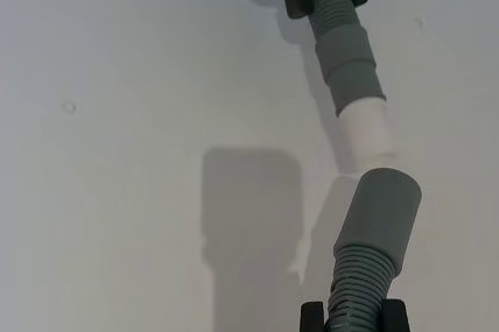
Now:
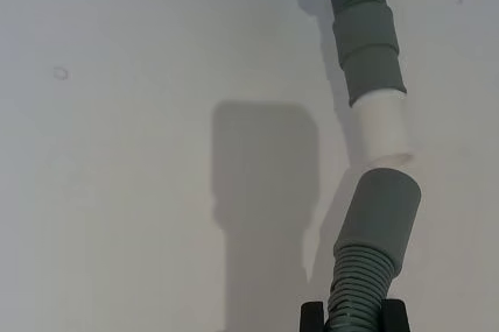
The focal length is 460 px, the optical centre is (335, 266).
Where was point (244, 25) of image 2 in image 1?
[231, 58]
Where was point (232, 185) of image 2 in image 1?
[227, 200]
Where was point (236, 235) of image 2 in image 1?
[233, 245]
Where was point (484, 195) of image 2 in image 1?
[461, 201]
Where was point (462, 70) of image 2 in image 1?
[432, 90]
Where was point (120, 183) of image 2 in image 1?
[126, 201]
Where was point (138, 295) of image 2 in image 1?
[146, 300]
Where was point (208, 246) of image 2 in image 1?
[208, 255]
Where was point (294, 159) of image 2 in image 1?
[283, 174]
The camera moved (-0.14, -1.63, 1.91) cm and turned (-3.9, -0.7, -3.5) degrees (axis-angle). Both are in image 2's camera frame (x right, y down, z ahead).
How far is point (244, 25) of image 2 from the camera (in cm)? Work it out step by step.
In image 1: (231, 58)
Lens distortion: small
Corrected for the turn = (231, 58) rotated by (3.9, 0.7, 3.5) degrees = (248, 14)
Shift in y = 14 - 25 = -11 px
Pixels from centre = 14 - 266 = -252 px
Depth = (focal length · move down - pixels from centre · move ahead) / shift = (460 · (-1.63) - (-252) · 1.91) / (-11) = (-749.8 - (-481.32)) / (-11) = -268.48 / (-11) = 24.4 cm
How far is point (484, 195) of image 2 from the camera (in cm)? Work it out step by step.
In image 1: (461, 201)
Lens distortion: small
Corrected for the turn = (461, 201) rotated by (3.9, 0.7, 3.5) degrees = (473, 177)
Shift in y = 177 - 195 = -18 px
Pixels from centre = 177 - 266 = -89 px
Depth = (focal length · move down - pixels from centre · move ahead) / shift = (460 · (-1.63) - (-89) · 1.91) / (-18) = (-749.8 - (-169.99)) / (-18) = -579.81 / (-18) = 32.2 cm
